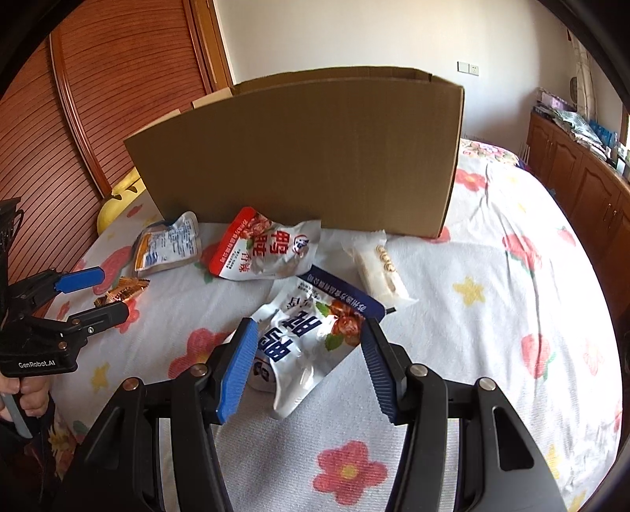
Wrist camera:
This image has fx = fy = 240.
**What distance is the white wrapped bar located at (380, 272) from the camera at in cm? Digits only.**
14.3

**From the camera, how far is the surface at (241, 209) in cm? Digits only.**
20.5

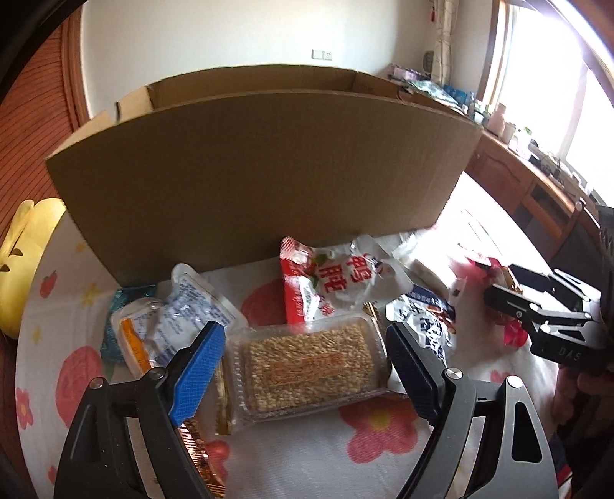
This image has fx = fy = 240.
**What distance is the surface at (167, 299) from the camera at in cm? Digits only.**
12.5

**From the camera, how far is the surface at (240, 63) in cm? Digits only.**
116.0

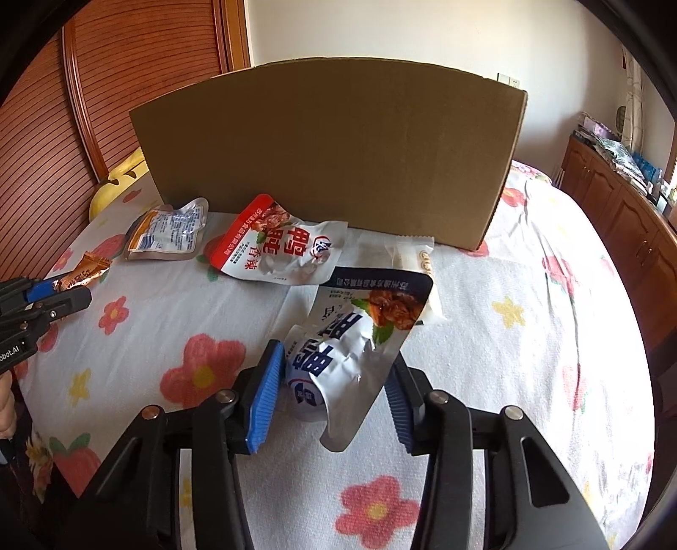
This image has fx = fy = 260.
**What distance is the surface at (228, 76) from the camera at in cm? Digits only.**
10.9

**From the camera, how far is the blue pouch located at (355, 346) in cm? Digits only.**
10.1

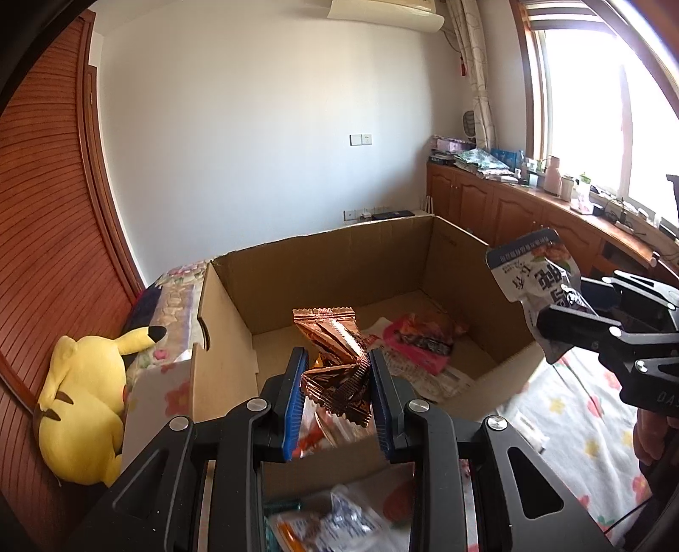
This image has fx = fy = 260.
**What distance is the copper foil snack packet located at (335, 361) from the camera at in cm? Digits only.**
10.9

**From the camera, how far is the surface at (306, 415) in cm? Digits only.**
21.1

